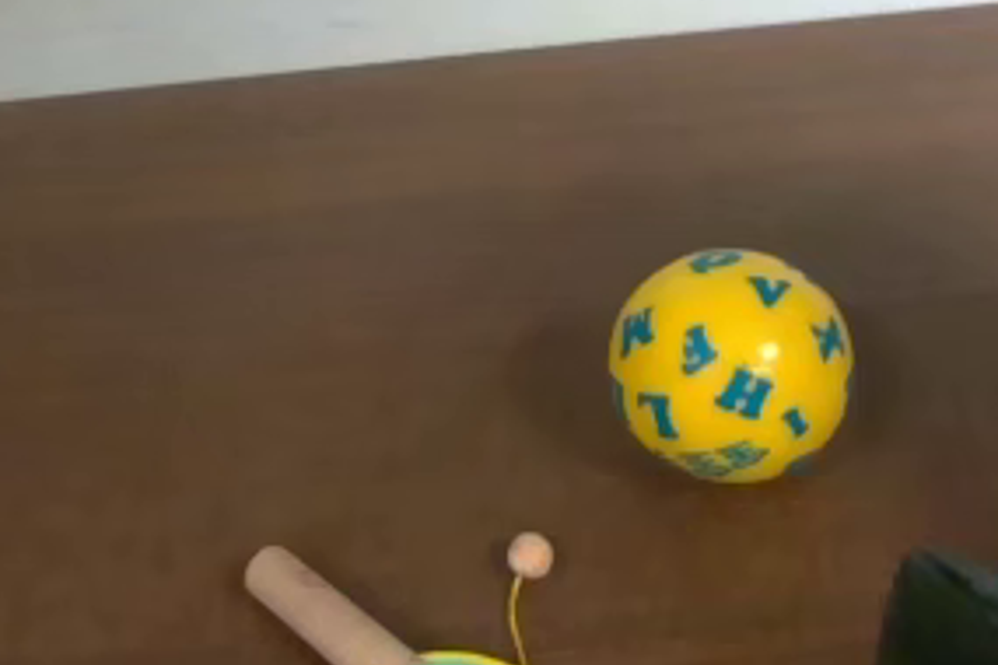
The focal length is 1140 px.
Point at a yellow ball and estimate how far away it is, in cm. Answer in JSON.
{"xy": [726, 355], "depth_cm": 31.4}
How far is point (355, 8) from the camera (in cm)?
63.2
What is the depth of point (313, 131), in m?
0.58
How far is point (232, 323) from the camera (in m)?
0.44
